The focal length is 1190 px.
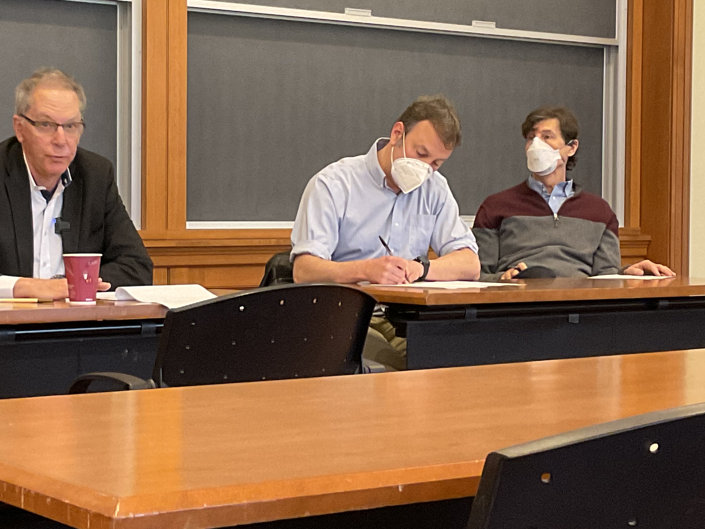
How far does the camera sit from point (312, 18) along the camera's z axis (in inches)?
205

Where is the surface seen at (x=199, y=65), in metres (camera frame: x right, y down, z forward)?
(-0.65, -0.84, 4.98)

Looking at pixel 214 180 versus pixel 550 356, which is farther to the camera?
pixel 214 180

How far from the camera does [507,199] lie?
4.47 meters

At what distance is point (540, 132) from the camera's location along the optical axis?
444cm

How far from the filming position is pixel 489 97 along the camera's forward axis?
19.0 ft

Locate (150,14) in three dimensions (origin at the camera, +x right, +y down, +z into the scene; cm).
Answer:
(-82, -101, 477)

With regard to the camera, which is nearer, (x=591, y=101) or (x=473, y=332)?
(x=473, y=332)

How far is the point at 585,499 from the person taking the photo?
88 centimetres

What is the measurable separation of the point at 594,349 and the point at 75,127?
1540 millimetres

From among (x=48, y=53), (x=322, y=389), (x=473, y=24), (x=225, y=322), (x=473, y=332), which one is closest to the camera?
(x=322, y=389)

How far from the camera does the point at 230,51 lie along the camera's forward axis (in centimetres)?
505

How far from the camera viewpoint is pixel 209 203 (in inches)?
198

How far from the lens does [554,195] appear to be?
447 cm

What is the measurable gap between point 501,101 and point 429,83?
17.0 inches

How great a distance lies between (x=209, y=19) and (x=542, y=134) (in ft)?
5.02

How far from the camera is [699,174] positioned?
6.25 m

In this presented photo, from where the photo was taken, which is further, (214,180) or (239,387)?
(214,180)

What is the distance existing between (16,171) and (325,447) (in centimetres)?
218

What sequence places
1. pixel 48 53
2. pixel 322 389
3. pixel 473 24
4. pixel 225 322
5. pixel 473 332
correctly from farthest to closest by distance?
pixel 473 24
pixel 48 53
pixel 473 332
pixel 225 322
pixel 322 389

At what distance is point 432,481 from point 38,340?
1.59 metres

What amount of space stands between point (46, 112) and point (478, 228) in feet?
6.44

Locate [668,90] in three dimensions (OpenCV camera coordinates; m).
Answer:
(1.61, -0.89, 6.11)
